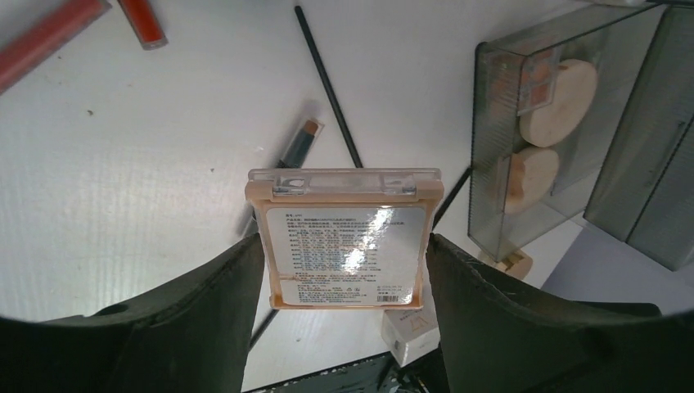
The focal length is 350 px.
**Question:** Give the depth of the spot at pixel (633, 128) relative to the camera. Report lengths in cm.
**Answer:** Roughly 33.7 cm from the viewpoint.

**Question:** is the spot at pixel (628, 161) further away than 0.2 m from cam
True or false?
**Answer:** true

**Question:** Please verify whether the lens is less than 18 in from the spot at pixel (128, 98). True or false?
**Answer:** true

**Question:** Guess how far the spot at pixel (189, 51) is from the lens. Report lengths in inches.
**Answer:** It's 7.6 in away.

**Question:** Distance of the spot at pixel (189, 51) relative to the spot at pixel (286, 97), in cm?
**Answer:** Just about 6.4 cm.

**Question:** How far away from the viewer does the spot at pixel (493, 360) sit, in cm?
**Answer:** 8.0 cm from the camera.

